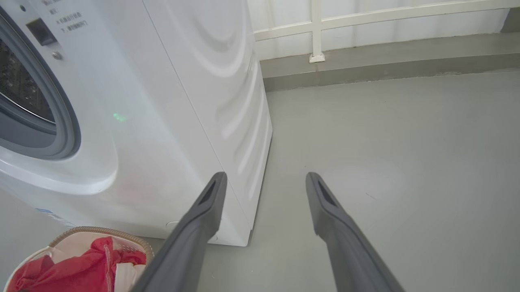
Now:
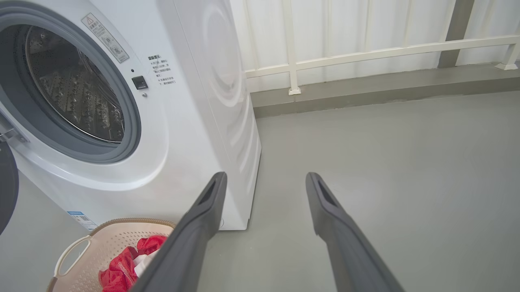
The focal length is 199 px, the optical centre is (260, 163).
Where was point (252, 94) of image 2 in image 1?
[262, 61]
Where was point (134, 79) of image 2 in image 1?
[30, 26]
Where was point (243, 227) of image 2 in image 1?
[243, 243]
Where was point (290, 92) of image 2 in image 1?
[311, 59]
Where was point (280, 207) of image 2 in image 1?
[293, 214]
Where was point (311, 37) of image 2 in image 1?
out of view
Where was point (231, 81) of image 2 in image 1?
[227, 36]
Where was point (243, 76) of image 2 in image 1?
[248, 31]
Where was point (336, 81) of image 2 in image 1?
[368, 45]
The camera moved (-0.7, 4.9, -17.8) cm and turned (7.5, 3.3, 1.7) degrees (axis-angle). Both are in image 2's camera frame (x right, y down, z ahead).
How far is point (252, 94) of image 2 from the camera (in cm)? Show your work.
Same point in image 1: (262, 61)
Lens distortion: small
Corrected for the turn = (262, 61) rotated by (-7.5, -3.3, -1.7) degrees = (248, 92)
Shift in x = 248 - 252 = -4 px, too small to triangulate
Depth by eye ≈ 142.0 cm
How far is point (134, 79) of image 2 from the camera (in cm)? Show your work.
Same point in image 1: (30, 26)
Lens distortion: too large to triangulate
Depth by eye ≈ 36.0 cm
